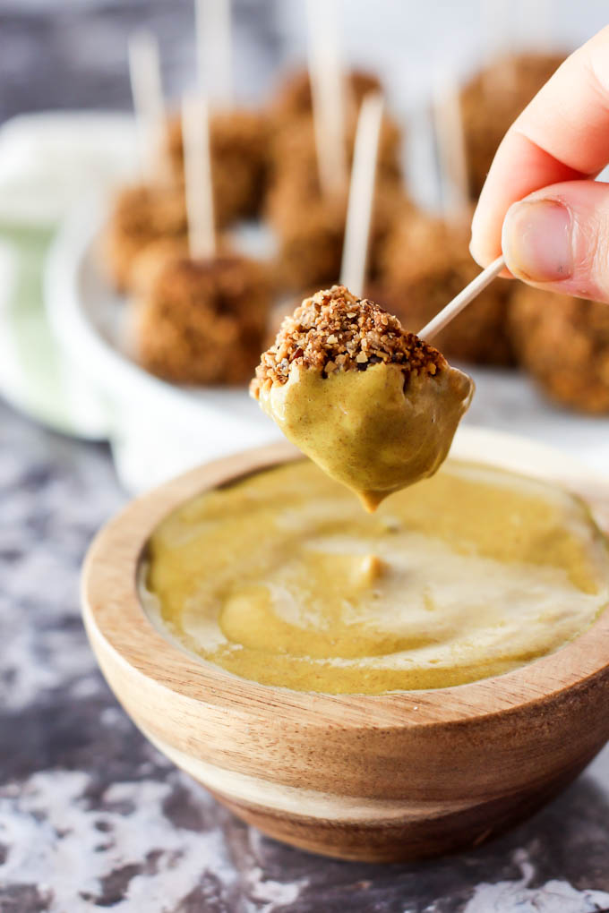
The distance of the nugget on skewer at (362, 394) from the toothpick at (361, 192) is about 17.1 cm.
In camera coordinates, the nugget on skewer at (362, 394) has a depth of 22.0 cm.
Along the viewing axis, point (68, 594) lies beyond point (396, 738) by 10.5 cm.
